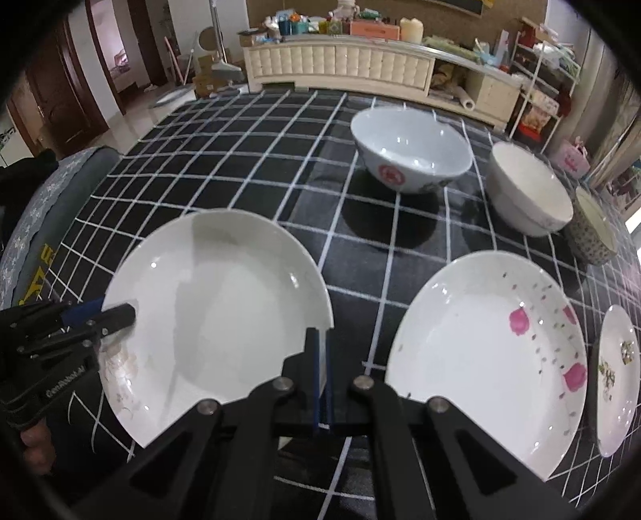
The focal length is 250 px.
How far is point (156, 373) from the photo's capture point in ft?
0.466

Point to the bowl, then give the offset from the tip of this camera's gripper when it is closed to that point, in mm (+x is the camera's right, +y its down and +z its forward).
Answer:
[411, 150], offset (95, -165, 95)

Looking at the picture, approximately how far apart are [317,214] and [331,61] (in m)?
1.464

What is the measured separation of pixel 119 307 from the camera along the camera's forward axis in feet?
0.453

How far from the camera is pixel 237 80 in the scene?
1208mm

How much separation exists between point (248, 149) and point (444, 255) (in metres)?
0.250

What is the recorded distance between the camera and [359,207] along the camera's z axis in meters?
0.215

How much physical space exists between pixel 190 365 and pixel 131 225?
0.622 feet

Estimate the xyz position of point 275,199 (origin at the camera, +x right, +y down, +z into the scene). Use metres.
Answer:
(-0.042, -0.068, 0.222)

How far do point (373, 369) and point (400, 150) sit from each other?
0.214 metres

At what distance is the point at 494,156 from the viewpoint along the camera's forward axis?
173mm

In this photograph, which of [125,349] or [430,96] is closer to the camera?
[125,349]

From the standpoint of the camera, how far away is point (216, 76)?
3.770ft

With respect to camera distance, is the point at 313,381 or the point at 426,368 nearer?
the point at 313,381

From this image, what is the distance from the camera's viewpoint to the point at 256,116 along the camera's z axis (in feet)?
1.023

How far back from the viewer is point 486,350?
145 millimetres

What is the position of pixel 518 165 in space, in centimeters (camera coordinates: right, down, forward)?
(23.2, -12.5, 19.6)

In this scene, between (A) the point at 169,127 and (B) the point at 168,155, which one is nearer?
(B) the point at 168,155
